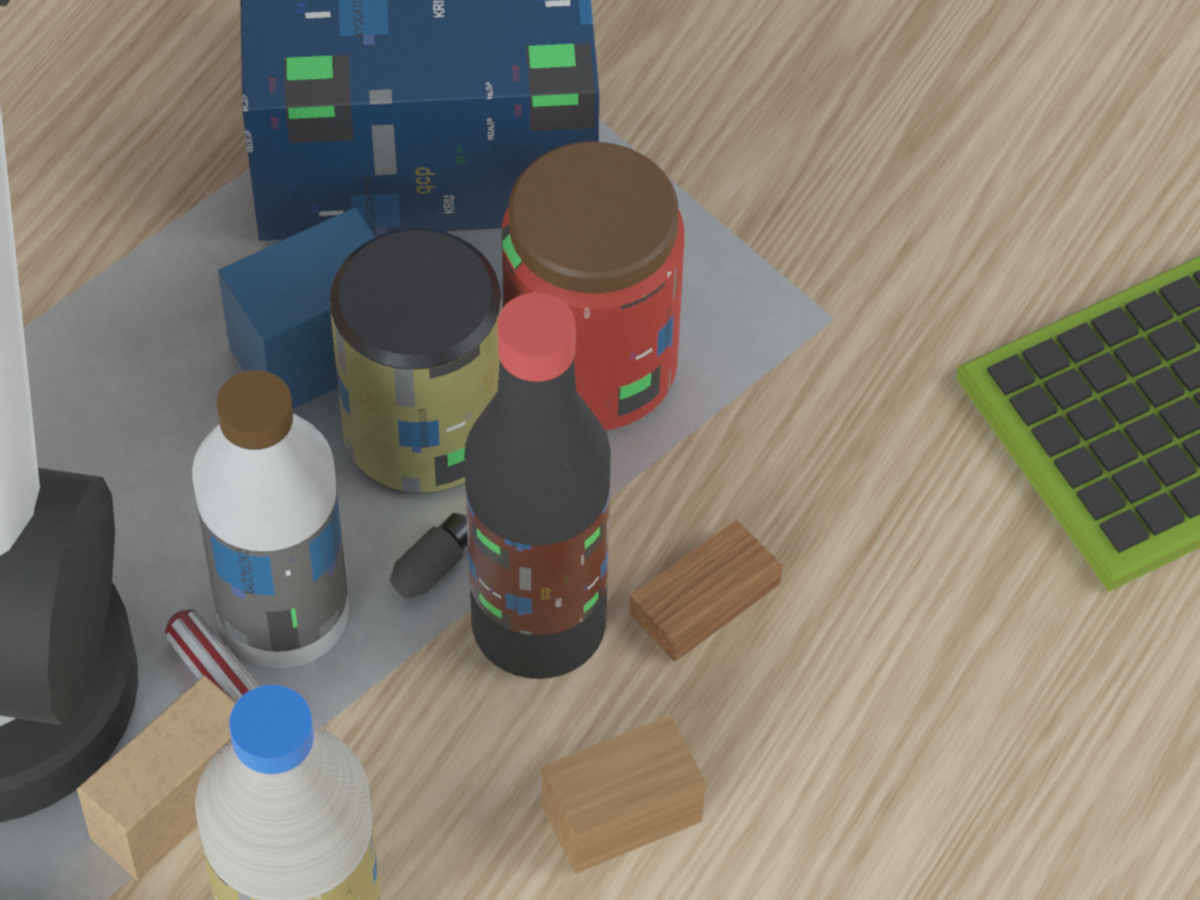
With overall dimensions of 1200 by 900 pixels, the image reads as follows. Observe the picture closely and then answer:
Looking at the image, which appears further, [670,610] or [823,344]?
[823,344]

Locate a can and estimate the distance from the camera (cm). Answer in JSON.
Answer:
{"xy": [414, 355], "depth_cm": 141.4}

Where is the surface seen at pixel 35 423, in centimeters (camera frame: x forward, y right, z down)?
(152.4, -25.9, -1.2)

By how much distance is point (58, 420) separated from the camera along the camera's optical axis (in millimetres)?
1525

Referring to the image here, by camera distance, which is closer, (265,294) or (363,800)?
(363,800)

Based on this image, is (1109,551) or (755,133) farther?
(755,133)

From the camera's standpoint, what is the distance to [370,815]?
1268mm

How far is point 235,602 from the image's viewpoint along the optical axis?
1.417 metres

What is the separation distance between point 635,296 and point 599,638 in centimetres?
15.2

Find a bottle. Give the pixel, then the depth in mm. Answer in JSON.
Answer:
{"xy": [285, 808], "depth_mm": 1225}

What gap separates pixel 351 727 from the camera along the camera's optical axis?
144.2 centimetres

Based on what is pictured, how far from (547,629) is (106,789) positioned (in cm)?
19.8

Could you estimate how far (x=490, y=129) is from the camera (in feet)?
4.987

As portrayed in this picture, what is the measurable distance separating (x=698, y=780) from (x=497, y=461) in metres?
0.167

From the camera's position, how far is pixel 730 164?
1.609m

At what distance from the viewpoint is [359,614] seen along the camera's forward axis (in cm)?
147.2

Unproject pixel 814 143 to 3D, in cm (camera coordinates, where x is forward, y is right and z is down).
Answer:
(161.6, 10.5, -14.9)

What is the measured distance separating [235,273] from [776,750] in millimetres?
324

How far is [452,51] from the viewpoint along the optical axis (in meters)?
1.514
